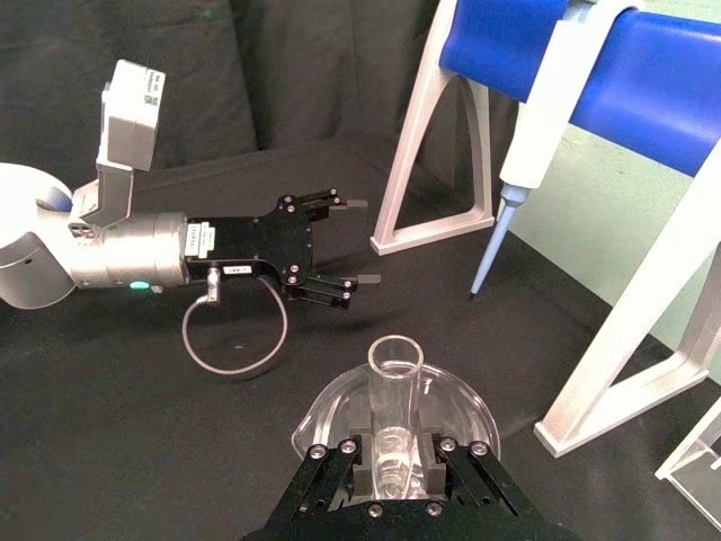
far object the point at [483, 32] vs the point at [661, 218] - the point at [661, 218]
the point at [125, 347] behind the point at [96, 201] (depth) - 132 millimetres
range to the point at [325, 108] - 767 millimetres
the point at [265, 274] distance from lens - 355 millimetres
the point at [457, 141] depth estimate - 862 millimetres
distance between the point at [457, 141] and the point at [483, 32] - 507 millimetres
